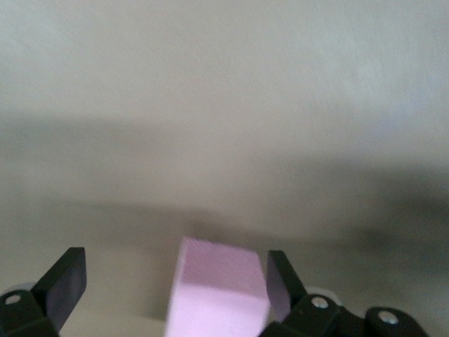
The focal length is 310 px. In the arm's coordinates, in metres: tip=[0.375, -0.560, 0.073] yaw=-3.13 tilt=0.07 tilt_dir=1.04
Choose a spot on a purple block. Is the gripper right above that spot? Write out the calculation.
Purple block: pixel (219, 300)
Spot straight below the gripper: (187, 213)
Gap right in the picture ≈ 0.023 m
Gap up in the picture ≈ -0.036 m
Picture right, in the arm's axes = (cos(yaw), sin(yaw)) = (cos(-3.13), sin(-3.13)) = (-1.000, -0.012)
Picture up, in the arm's axes = (-sin(yaw), cos(yaw)) = (0.012, -1.000)
Move = gap right × picture right + gap up × picture up = 0.023 × (-1.000, -0.012) + (-0.036) × (0.012, -1.000) = (-0.023, 0.036) m
New position = tip + move = (0.375, -0.560) + (-0.023, 0.036) = (0.352, -0.524) m
Distance to move = √((-0.023)² + 0.036²) = 0.043 m
Lined up (within 0.02 m)? 0.043 ≥ 0.02, so no
